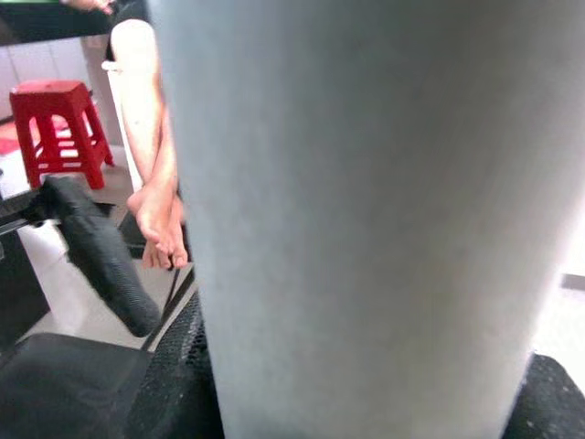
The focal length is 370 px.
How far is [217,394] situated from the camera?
63 mm

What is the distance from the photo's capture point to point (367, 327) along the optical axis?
0.168 ft

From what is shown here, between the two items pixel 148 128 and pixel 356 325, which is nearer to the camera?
pixel 356 325

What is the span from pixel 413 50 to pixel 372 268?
0.026 meters

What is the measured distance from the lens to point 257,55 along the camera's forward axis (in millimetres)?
40

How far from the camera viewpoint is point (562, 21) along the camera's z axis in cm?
3.7

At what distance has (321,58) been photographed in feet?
0.126

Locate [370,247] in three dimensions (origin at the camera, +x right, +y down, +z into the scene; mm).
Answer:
(10, 4, 46)

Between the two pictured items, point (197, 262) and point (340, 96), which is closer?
point (340, 96)

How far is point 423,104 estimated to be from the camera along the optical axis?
0.127 feet

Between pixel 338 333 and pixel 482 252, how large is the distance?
0.072 ft

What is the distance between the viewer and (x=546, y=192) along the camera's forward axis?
1.77 inches

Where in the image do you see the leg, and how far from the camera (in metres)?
(365, 219), 0.045 metres

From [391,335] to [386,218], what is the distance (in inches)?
0.71

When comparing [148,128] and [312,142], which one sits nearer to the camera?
[312,142]

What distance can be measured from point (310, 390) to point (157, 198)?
76.3 cm

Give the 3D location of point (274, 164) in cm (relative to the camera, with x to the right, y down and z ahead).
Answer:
(-0.2, -0.6, 4.4)

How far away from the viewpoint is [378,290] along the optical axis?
0.159 ft

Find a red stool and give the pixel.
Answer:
(60, 127)
